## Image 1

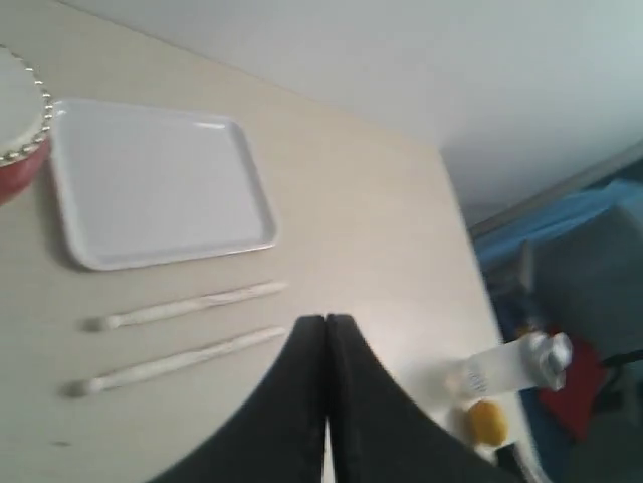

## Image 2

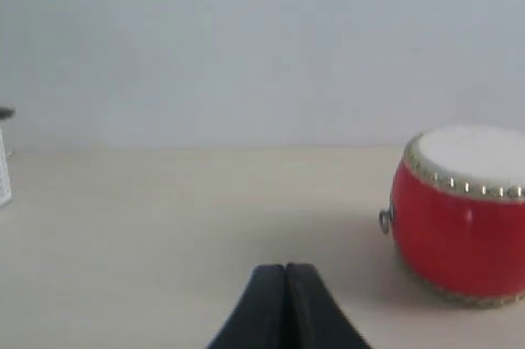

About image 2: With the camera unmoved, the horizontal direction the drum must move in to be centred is left.
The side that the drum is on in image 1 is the left.
